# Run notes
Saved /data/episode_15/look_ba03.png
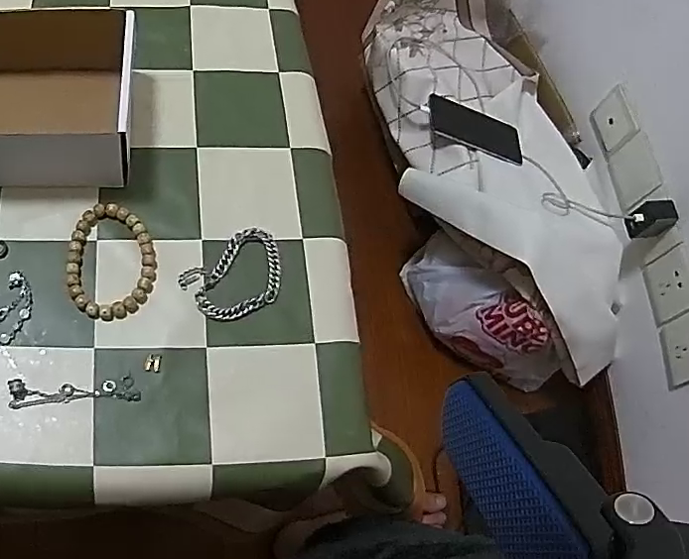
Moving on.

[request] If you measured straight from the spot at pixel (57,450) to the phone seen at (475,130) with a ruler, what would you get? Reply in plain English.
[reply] A string stretched from the spot at pixel (57,450) to the phone seen at (475,130) would measure 28 inches.
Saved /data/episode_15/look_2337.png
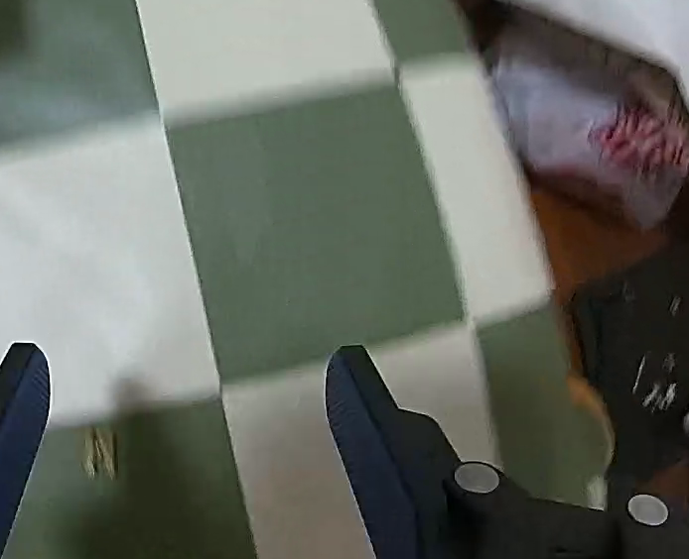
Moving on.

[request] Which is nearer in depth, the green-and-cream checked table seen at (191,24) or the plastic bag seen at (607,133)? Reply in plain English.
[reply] From the camera's viewpoint, the closer of the green-and-cream checked table seen at (191,24) and the plastic bag seen at (607,133) is the green-and-cream checked table.
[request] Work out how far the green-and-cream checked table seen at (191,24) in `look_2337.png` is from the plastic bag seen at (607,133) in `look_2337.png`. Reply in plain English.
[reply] Measured point to point, the green-and-cream checked table seen at (191,24) in `look_2337.png` and the plastic bag seen at (607,133) in `look_2337.png` are 19 inches apart.
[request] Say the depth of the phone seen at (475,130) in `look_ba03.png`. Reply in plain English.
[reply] The scene depth at the phone seen at (475,130) in `look_ba03.png` is 34 inches.
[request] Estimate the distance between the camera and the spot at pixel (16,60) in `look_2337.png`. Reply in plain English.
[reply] The estimated depth of the spot at pixel (16,60) in `look_2337.png` from the camera is 6 inches.
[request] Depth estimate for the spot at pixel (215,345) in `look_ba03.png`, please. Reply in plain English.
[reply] The spot at pixel (215,345) in `look_ba03.png` is at a depth of 16 inches.
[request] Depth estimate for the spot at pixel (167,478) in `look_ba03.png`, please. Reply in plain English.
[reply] The distance between the lens and the spot at pixel (167,478) in `look_ba03.png` is 15 inches.
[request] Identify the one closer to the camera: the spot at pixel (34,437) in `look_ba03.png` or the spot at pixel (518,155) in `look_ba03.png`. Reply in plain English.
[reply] For the spot at pixel (34,437) in `look_ba03.png` versus the spot at pixel (518,155) in `look_ba03.png`, closer to the camera is the spot at pixel (34,437) in `look_ba03.png`.
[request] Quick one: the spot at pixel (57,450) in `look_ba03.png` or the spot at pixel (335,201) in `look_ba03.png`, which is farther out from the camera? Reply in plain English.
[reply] Between the spot at pixel (335,201) in `look_ba03.png` and the spot at pixel (57,450) in `look_ba03.png`, the one lying at greater depth is the spot at pixel (335,201) in `look_ba03.png`.
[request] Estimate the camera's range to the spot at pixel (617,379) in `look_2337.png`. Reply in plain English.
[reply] The spot at pixel (617,379) in `look_2337.png` sits 26 inches from the camera.
